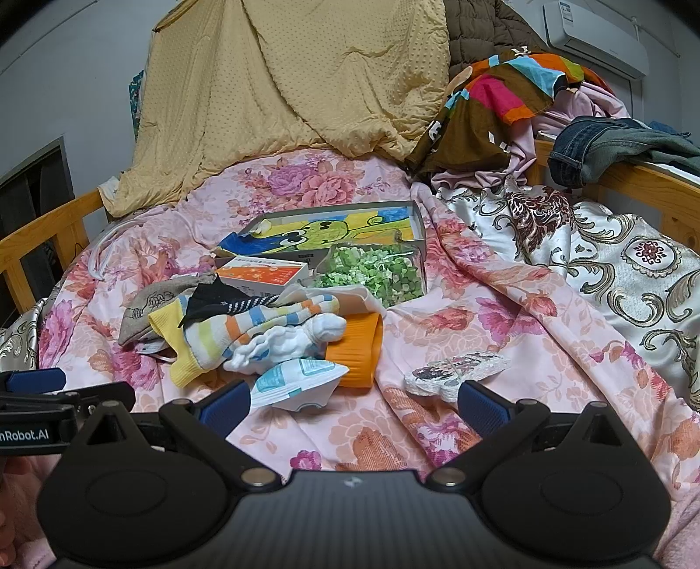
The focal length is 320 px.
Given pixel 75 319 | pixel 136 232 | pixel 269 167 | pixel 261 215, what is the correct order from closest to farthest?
pixel 75 319, pixel 136 232, pixel 261 215, pixel 269 167

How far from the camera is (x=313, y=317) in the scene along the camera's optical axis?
0.886ft

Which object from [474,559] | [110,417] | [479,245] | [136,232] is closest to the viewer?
[474,559]

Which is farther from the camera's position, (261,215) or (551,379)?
(261,215)

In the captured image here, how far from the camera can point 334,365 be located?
0.780ft

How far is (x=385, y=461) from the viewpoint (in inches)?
8.29

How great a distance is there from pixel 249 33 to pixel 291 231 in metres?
0.911

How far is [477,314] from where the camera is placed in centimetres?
34.0

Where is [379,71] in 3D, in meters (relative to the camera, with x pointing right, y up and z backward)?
(0.084, 0.785, -0.893)

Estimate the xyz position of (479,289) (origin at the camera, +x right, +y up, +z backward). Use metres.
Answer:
(0.156, 0.018, -0.384)

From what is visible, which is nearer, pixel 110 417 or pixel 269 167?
pixel 110 417

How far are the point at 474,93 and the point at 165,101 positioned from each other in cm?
108.6

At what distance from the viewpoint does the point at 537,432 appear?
0.069 meters

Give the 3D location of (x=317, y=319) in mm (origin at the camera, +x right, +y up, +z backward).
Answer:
(-30, -13, -266)

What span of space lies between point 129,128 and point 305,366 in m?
1.500

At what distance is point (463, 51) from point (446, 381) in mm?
912

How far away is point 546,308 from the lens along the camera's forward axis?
0.935 ft

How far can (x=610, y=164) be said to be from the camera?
33.5cm

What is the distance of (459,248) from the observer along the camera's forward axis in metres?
0.480

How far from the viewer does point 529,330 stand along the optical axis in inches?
11.02

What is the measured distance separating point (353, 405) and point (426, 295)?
0.189 meters

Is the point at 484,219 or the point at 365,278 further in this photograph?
the point at 484,219

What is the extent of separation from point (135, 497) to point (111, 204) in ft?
3.048
